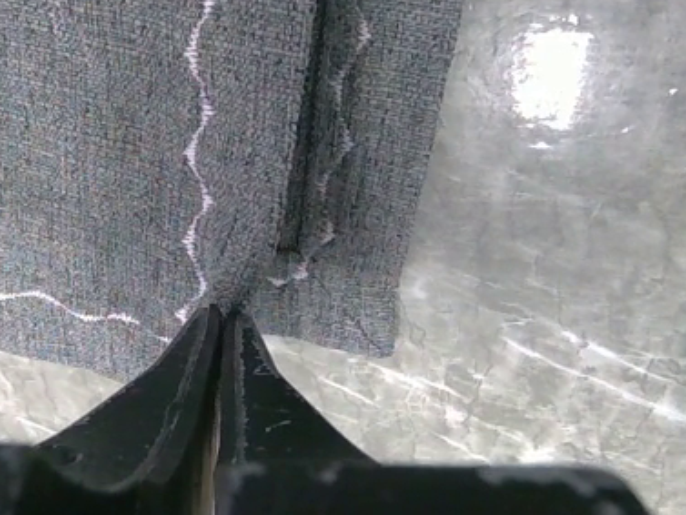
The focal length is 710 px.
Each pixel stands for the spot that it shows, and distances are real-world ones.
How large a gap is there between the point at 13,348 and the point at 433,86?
0.131 m

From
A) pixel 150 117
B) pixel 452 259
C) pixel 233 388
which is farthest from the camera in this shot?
pixel 452 259

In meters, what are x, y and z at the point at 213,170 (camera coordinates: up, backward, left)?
(0.019, -0.152, 0.028)

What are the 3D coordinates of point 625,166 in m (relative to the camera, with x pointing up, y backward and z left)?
(0.019, -0.152, -0.057)

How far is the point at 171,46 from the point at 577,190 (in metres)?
0.089

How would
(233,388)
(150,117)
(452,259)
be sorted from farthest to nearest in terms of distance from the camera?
(452,259) > (150,117) > (233,388)

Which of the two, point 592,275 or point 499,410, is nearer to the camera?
point 592,275

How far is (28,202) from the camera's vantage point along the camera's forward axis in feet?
0.525

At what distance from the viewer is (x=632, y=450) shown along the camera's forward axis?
19.7 centimetres

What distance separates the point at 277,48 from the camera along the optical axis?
0.446 feet

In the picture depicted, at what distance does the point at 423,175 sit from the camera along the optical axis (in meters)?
0.153

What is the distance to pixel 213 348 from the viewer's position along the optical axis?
124 mm

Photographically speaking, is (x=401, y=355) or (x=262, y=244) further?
(x=401, y=355)

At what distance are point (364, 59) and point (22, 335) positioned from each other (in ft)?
0.382

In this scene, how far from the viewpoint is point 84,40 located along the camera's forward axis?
0.138m

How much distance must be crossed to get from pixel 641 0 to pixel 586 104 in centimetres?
2.1

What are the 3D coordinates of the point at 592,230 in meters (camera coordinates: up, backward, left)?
(0.006, -0.161, -0.053)

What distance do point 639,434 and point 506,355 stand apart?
43 mm

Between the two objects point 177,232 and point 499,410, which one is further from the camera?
point 499,410

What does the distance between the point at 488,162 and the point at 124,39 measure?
7.9 centimetres

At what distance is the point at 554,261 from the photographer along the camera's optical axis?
0.166 meters

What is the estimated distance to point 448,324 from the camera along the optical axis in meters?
0.178

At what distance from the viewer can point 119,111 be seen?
146 millimetres
